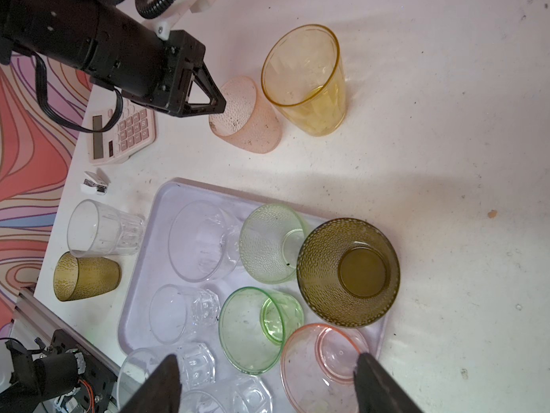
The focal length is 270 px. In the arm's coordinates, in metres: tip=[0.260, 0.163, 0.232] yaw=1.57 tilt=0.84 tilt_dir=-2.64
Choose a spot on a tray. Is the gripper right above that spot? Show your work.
Tray: pixel (141, 309)
Spot straight below the gripper: (337, 326)
Error right in the image ≈ -0.339 m
Error up in the image ≈ -0.004 m
Image right, in the arm's axes = (cos(yaw), sin(yaw)) = (cos(1.57), sin(1.57)) = (0.001, 1.000)
Image up, in the arm's axes = (-sin(yaw), cos(yaw)) = (-1.000, 0.001)
Move = error right · image right + error up · image up = -0.339 · (0.001, 1.000) + (-0.004) · (-1.000, 0.001) = (0.004, -0.339) m
Target = tip + move = (0.260, 0.163) + (0.004, -0.339) = (0.264, -0.176) m
Length of the move = √(0.004² + (-0.339)²) = 0.339 m
Lined up (within 0.02 m)? 0.339 ≥ 0.02, so no
